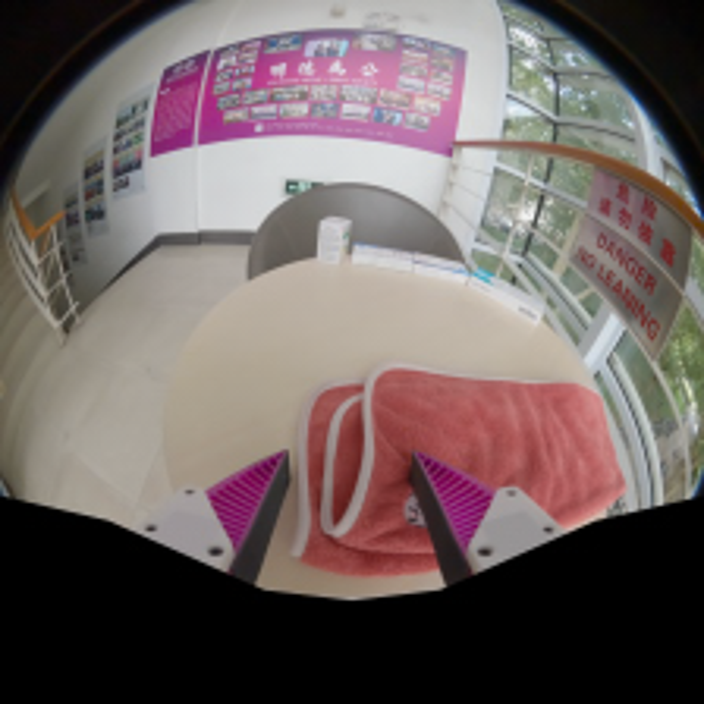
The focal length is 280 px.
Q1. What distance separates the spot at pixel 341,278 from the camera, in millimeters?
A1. Approximately 421 mm.

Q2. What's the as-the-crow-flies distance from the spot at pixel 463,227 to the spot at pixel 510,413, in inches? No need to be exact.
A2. Roughly 87 in in a straight line.

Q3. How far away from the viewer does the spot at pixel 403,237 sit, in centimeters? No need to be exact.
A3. Around 101 cm.

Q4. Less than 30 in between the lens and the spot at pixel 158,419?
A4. No.

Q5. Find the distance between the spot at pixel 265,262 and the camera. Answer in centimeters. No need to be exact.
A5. The depth is 85 cm.

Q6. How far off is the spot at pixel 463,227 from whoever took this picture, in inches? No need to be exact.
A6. The depth is 78 in.

